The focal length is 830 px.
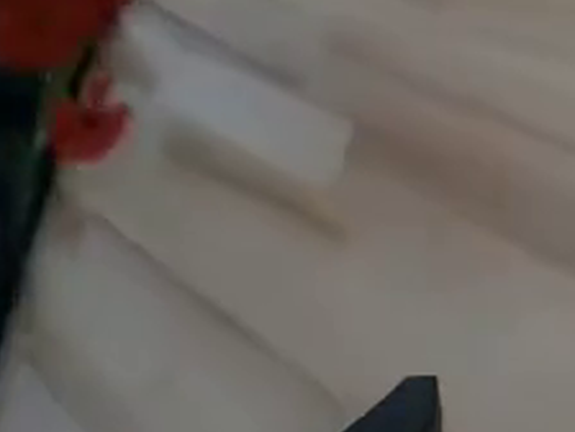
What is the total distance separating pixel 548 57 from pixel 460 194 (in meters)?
0.076

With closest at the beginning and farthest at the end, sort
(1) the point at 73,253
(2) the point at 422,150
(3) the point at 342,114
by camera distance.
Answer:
(2) the point at 422,150, (3) the point at 342,114, (1) the point at 73,253

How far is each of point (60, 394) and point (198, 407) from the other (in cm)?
16.9

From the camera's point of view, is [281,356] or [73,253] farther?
[73,253]

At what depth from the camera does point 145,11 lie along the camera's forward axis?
25.71 inches

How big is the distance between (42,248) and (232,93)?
0.244 meters

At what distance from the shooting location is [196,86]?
586 mm

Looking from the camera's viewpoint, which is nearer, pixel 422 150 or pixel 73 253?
pixel 422 150

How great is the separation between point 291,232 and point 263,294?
41mm

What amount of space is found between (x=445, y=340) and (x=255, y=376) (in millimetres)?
138

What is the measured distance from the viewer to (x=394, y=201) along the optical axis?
0.430 meters

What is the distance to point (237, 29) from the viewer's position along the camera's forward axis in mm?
562

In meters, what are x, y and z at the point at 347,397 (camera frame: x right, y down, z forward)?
(0.032, 0.093, 0.430)

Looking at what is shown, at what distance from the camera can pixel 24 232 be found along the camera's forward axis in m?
0.718

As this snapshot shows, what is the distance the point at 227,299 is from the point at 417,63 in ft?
0.609

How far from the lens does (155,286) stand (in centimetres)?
58.0

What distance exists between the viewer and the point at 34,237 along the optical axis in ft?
2.368

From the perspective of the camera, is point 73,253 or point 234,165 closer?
point 234,165

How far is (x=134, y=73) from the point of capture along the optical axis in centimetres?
64.7

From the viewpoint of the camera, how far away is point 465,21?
0.414m

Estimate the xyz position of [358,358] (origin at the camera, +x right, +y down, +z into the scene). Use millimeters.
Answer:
(37, 73, 430)

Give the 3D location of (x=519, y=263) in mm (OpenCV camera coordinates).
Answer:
(104, 21, 365)

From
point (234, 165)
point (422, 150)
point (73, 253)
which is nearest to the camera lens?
point (422, 150)
